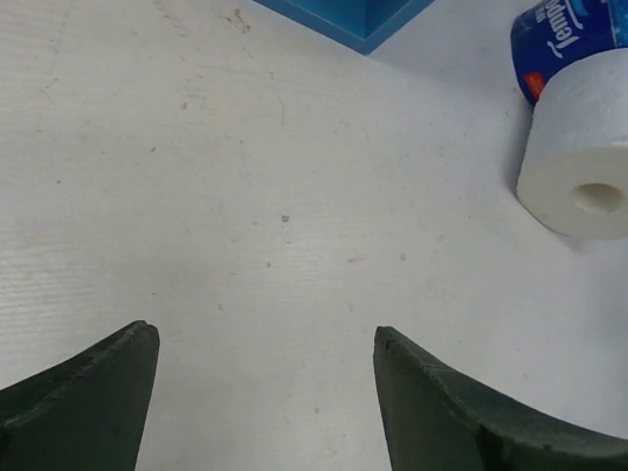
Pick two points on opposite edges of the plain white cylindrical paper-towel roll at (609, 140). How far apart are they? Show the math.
Real size ~ 14.5 cm
Edge pixels: (597, 239), (622, 49)
Size in pixels = sqrt((622 - 597)**2 + (239 - 49)**2) = 192 px
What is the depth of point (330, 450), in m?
0.294
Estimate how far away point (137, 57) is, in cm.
27.5
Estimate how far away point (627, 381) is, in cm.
46.0
